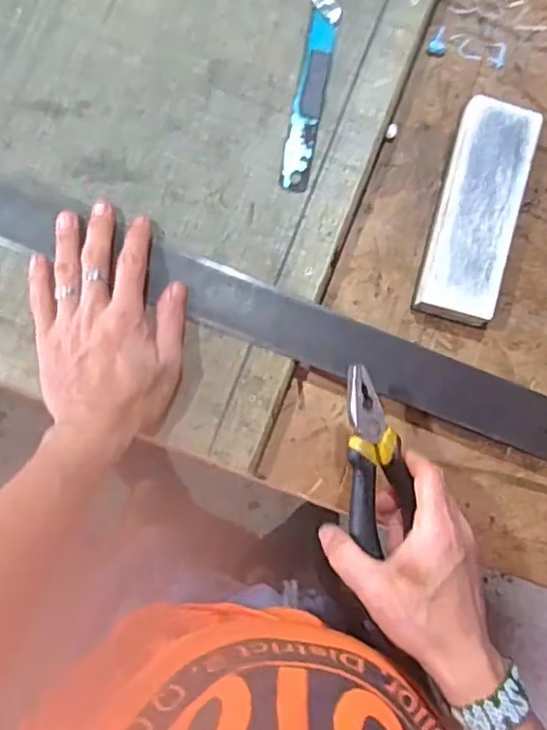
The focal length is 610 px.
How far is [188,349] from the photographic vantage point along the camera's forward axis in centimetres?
48.0

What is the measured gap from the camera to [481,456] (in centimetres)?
50.6

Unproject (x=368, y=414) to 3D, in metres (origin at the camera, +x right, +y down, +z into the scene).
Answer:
(0.067, 0.035, 0.422)

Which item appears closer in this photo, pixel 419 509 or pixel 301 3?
pixel 419 509

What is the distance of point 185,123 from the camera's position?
1.614ft

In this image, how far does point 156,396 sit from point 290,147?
0.227 metres

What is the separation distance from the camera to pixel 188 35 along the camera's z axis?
0.495 m

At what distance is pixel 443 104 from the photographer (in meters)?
0.521

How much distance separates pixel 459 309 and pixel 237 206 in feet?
0.647

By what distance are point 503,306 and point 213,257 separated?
25.0cm

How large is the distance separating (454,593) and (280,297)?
25.1 centimetres

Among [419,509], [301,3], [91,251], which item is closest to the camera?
[419,509]

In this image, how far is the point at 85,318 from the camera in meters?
0.443

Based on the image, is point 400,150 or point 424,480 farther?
point 400,150

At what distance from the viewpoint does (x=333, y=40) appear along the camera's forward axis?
0.497 m

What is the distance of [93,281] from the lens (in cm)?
44.7

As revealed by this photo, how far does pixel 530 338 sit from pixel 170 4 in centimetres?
40.7

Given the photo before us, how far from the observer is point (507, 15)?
526 millimetres

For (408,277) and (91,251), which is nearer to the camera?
(91,251)

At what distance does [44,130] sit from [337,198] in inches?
9.37

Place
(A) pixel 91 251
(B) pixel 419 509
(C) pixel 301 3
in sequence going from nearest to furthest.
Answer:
1. (B) pixel 419 509
2. (A) pixel 91 251
3. (C) pixel 301 3

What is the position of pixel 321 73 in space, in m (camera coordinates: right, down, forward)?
(0.040, -0.239, 0.496)

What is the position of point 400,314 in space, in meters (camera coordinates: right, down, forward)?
(0.108, -0.043, 0.508)
